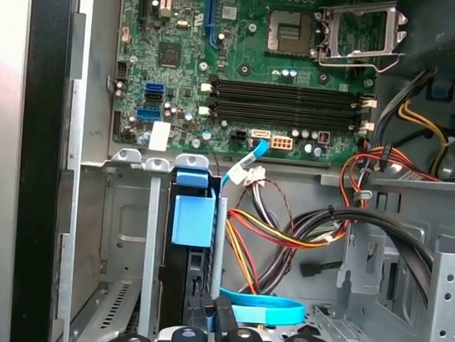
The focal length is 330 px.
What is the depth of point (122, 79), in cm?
29.7
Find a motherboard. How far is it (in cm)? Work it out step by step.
Position in the image: (220, 62)
Edges: (118, 52), (375, 76)
Size in the image = sqrt((375 - 118)^2 + (76 - 52)^2) = 258 px
Physical size: about 24.2 cm
Depth = focal length * physical size / size in the image = 330 * 24.2 / 258 = 31.0 cm
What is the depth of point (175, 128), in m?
0.308
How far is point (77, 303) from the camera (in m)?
0.237
